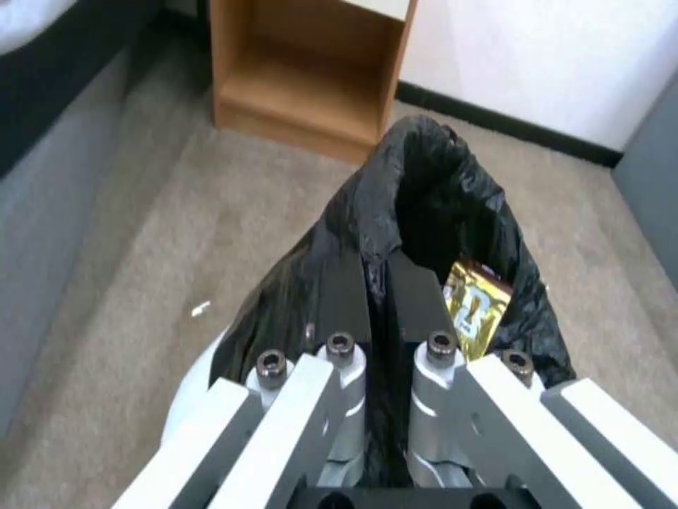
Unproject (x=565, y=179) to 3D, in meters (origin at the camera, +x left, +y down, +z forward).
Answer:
(-0.685, -0.180, 1.059)

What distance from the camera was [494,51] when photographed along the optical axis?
99.9cm

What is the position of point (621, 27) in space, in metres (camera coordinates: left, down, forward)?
(-0.764, -0.472, 0.943)

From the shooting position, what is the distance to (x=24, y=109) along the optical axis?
386mm

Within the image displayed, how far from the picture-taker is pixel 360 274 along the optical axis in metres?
0.11

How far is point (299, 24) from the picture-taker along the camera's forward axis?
3.234ft

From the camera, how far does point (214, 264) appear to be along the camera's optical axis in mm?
622

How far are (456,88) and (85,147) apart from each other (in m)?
0.96

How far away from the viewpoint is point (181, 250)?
2.040ft

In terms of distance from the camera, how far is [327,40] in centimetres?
100.4

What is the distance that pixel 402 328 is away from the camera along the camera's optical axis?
0.295 ft

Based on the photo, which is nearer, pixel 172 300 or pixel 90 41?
pixel 90 41

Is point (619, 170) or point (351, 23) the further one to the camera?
point (619, 170)

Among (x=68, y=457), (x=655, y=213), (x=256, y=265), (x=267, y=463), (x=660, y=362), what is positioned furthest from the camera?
(x=655, y=213)

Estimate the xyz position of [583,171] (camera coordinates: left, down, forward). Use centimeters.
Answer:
(-77.7, -20.9, 111.1)

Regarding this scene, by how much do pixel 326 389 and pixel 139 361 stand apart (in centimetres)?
52.7

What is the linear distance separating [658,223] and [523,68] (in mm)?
491

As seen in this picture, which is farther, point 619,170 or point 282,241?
point 619,170

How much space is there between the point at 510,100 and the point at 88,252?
112.9 cm

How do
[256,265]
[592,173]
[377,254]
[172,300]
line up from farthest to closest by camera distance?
[592,173] → [256,265] → [172,300] → [377,254]

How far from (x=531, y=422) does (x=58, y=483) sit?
1.763ft

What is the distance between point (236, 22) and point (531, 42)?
31.73 inches

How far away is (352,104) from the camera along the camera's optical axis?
89.1cm
